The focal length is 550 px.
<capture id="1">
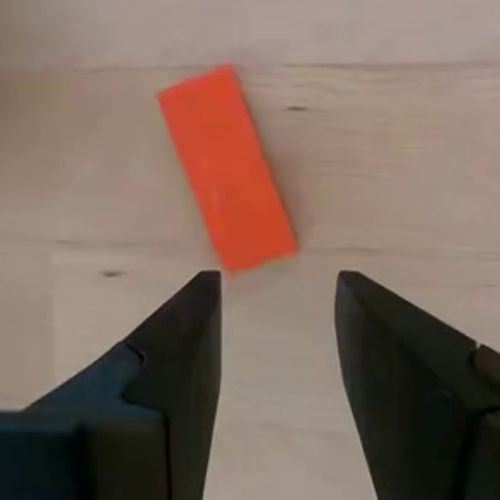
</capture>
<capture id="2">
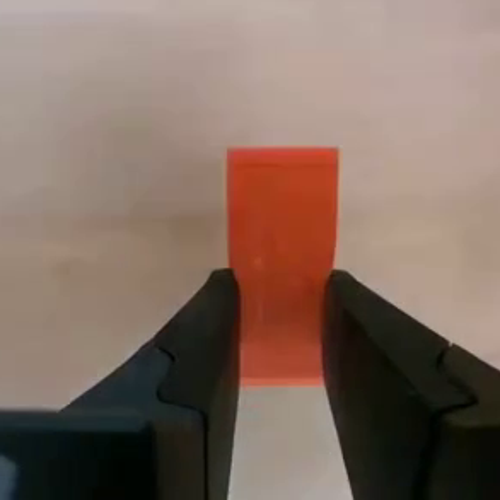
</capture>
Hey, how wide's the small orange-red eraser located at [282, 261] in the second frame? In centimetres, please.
Something like 1.8 centimeters.
